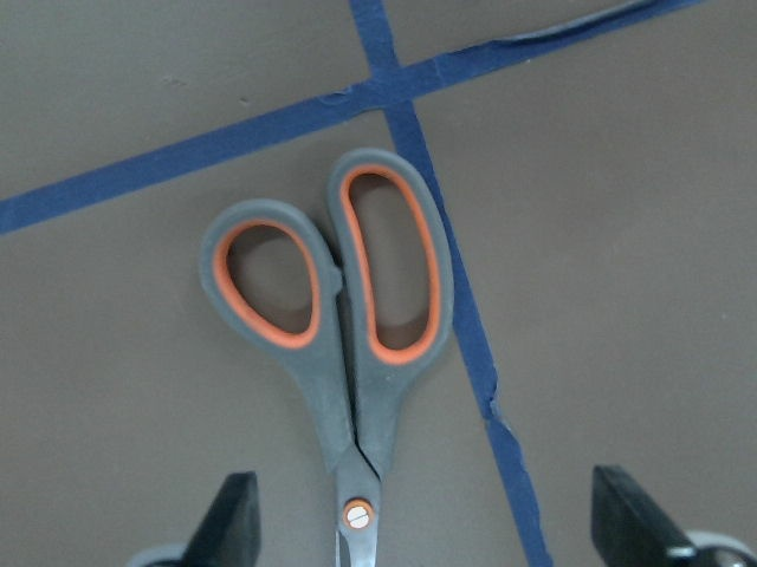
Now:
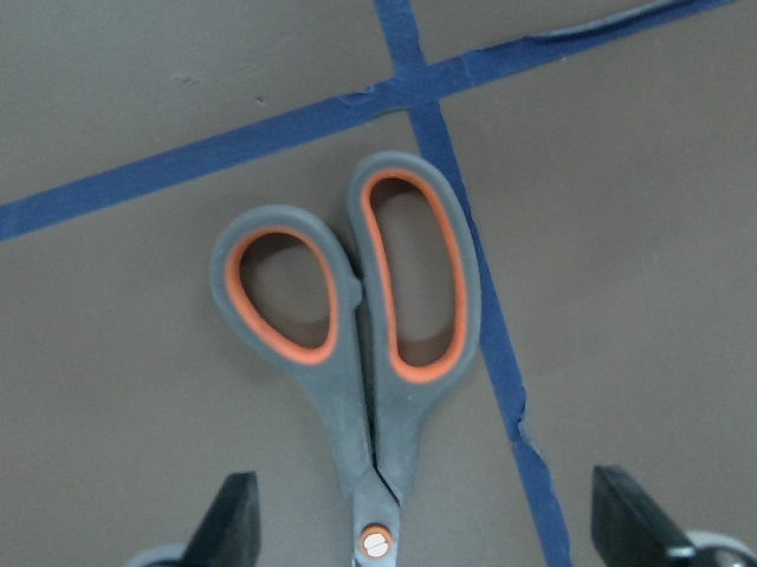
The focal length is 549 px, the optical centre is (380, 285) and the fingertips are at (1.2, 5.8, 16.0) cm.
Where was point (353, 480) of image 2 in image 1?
[336, 456]
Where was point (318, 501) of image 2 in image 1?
[304, 479]
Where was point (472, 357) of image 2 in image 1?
[445, 340]
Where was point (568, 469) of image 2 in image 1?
[538, 445]
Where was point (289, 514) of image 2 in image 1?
[276, 490]
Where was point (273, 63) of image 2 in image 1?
[256, 65]
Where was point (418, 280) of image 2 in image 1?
[394, 268]
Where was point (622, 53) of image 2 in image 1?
[583, 55]
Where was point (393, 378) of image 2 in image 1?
[372, 360]
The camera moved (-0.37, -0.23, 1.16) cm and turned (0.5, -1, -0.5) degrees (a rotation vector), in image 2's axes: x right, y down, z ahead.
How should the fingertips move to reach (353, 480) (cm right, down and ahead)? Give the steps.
In image 1: (336, 456)
Lens distortion: small
With the camera's turn undone = (336, 456) rotated by (-0.5, 1, 0.5) degrees = (344, 461)
Shift in y = 461 − 480 = -19 px
Pixels from centre = 461 − 285 = 176 px
Depth = (focal length × move down − pixels from centre × move ahead) ÷ shift = (549 × (-0.23) − 176 × 1.16) ÷ (-19) = (-126.27 − 204.16) ÷ (-19) = -330.43 ÷ (-19) = 17.4 cm
Right of the camera = (x − centre x) × depth ÷ focal length = (353 − 380) × 17.4 ÷ 549 = -0.9 cm
Down from the camera = (y − centre y) × depth ÷ focal length = (480 − 285) × 17.4 ÷ 549 = 6.2 cm
Offset = (right, down, depth) − fingertips = (-0.9, 6.2, 17.4) − (1.2, 5.8, 16.0) = (-2.1, 0.4, 1.4) cm
Between the fingers? maybe
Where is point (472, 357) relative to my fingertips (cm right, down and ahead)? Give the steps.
In image 1: (445, 340)
Lens distortion: small
With the camera's turn undone = (445, 340) rotated by (-0.5, 1, 0.5) degrees = (454, 346)
Shift in x = 454 − 472 = -18 px
Pixels from centre = 454 − 380 = 74 px
Depth = (focal length × move right − pixels from centre × move ahead) ÷ shift = (549 × (-0.37) − 74 × 1.16) ÷ (-18) = (-203.13 − 85.84) ÷ (-18) = -288.97 ÷ (-18) = 16.1 cm
Right of the camera = (x − centre x) × depth ÷ focal length = (472 − 380) × 16.1 ÷ 549 = 2.7 cm
Down from the camera = (y − centre y) × depth ÷ focal length = (357 − 285) × 16.1 ÷ 549 = 2.1 cm
Offset = (right, down, depth) − fingertips = (2.7, 2.1, 16.1) − (1.2, 5.8, 16.0) = (1.5, -3.7, 0.1) cm
Between the fingers? no
